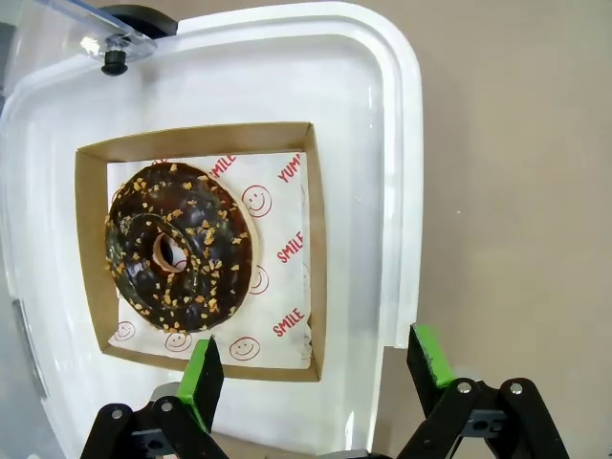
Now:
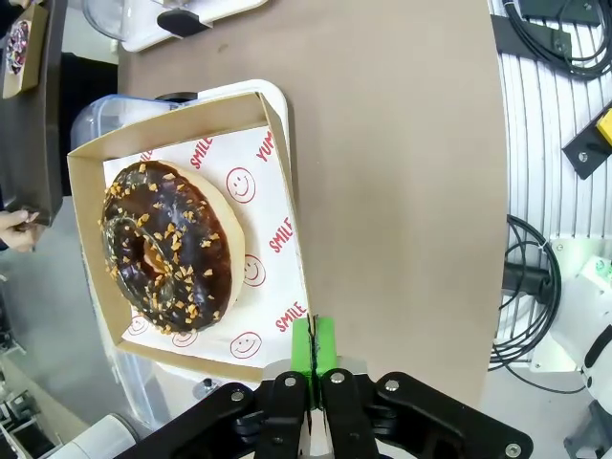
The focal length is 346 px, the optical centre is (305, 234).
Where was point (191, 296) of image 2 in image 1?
moved
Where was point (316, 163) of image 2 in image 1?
[455, 213]
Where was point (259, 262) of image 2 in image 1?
moved
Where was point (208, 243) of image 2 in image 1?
moved
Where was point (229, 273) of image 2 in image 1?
moved
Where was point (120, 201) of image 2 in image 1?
moved
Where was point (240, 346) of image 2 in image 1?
moved
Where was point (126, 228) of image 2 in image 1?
moved
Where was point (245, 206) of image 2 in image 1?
moved
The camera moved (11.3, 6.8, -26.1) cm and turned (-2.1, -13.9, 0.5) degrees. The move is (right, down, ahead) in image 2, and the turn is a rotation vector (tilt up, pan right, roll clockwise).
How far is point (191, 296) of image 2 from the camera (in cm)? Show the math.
Same point in image 1: it moved, so can't triangulate
Depth by eye ≈ 15.6 cm
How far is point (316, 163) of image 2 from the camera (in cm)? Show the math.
Same point in image 1: (455, 213)
Lens distortion: too large to triangulate
Depth by eye ≈ 41.9 cm
